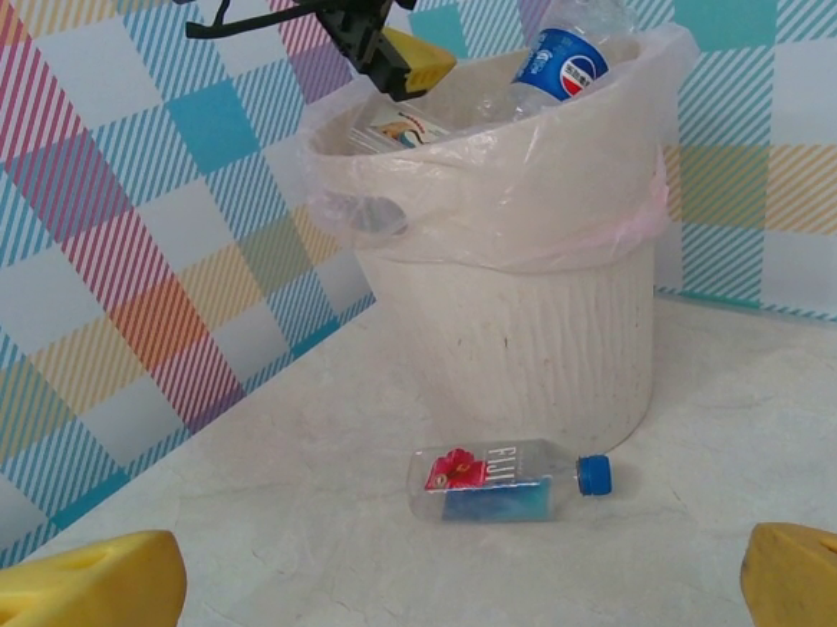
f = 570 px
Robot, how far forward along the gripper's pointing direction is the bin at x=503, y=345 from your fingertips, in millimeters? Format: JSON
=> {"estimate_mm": 294}
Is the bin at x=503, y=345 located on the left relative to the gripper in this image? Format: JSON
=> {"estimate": false}
